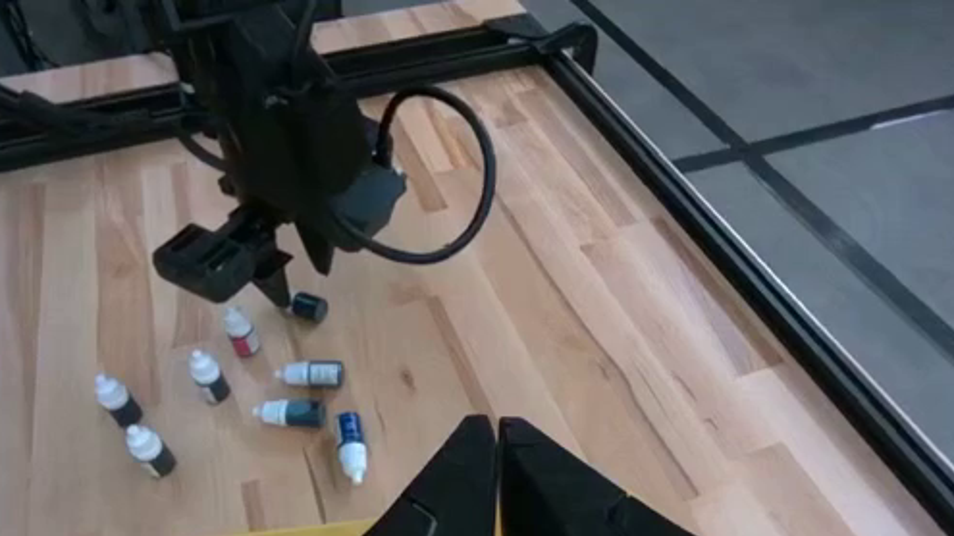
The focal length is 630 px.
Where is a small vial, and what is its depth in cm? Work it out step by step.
Position in the image: (318, 375)
Edges: (274, 374), (342, 374)
Span in the image = 342 - 274 = 68 px
True span: about 5.0 cm
Depth = focal length * true span / span in the image = 630 * 5.0 / 68 = 46.3 cm
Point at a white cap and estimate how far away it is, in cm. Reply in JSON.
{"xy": [143, 442], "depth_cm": 38.6}
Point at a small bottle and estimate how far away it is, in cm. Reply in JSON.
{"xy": [203, 365], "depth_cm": 42.0}
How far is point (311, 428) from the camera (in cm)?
43.2
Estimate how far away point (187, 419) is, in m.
0.438
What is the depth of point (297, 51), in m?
0.271
